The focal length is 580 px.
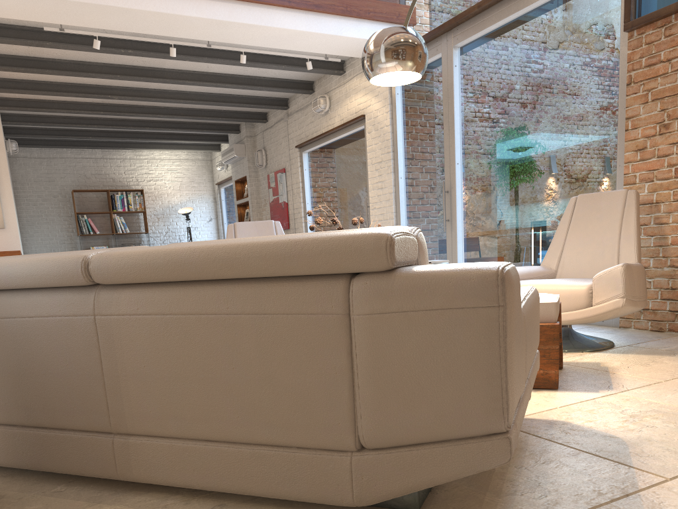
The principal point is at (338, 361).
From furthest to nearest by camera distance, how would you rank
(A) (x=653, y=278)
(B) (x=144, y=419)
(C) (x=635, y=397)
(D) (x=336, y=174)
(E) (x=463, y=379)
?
(D) (x=336, y=174) > (A) (x=653, y=278) > (C) (x=635, y=397) > (B) (x=144, y=419) > (E) (x=463, y=379)

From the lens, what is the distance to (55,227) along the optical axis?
11.4 meters

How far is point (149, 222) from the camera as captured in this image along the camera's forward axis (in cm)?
1220

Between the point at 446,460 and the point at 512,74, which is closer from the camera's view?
the point at 446,460

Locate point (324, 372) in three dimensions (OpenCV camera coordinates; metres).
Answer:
(-0.04, 0.02, 1.43)

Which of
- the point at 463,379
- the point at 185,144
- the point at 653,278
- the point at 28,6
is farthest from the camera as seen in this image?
the point at 185,144

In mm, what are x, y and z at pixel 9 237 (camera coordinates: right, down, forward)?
(-4678, -1768, 8197)

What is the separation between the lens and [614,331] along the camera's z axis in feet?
13.9

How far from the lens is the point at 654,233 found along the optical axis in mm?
4003

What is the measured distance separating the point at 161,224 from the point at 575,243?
33.3 feet

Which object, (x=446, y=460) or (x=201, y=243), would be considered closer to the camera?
(x=446, y=460)

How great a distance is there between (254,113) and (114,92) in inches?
96.1

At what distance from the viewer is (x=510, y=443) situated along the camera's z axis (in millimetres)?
1302

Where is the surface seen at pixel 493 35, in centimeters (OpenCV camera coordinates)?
(138, -292, 516)

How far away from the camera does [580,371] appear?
303 cm

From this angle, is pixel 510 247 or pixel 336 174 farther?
pixel 336 174

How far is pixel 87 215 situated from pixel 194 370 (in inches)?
452

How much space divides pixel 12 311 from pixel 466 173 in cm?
485

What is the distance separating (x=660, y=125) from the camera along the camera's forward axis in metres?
3.86

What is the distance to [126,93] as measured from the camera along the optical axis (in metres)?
7.79

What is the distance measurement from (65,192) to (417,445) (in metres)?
12.0

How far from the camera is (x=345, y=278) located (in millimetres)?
1388

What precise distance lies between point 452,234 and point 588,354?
282 centimetres
